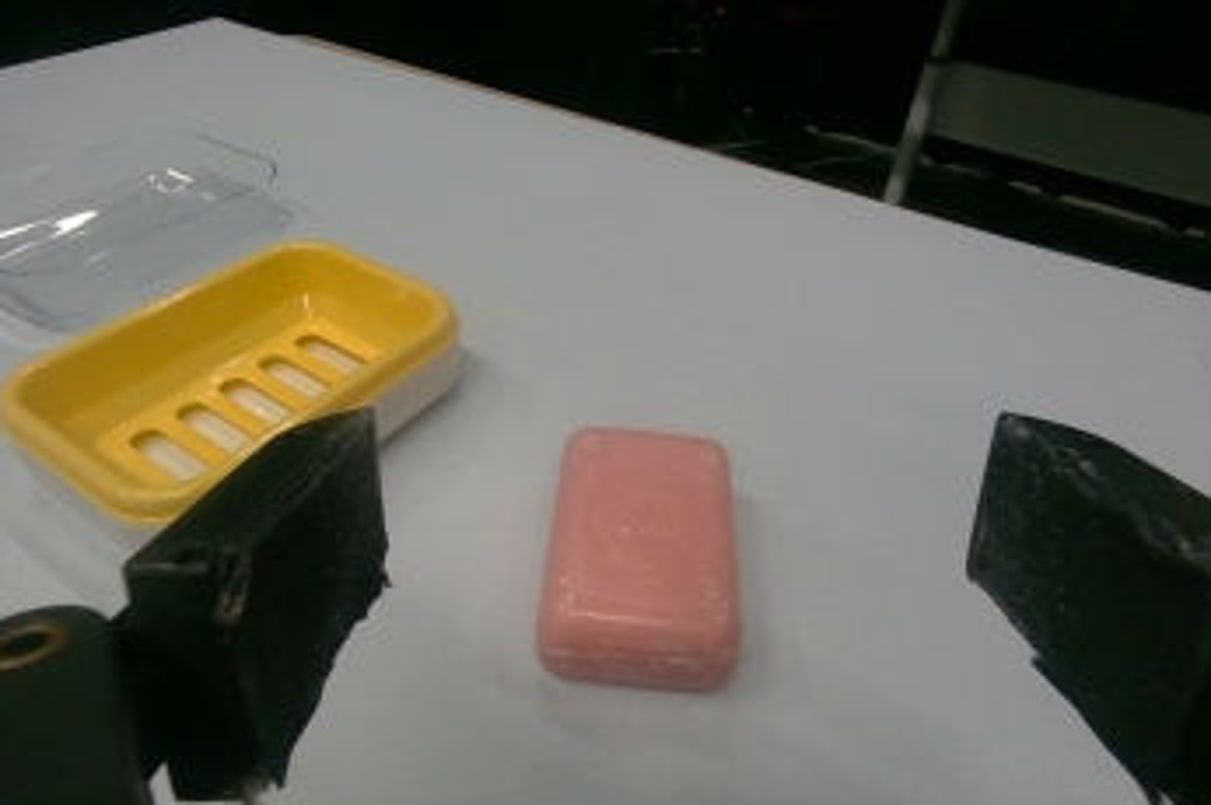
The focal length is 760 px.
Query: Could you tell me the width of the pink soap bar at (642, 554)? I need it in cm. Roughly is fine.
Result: 5 cm
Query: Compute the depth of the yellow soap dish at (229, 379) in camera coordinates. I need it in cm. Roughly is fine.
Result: 27 cm
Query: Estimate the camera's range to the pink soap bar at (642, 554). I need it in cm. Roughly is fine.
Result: 20 cm
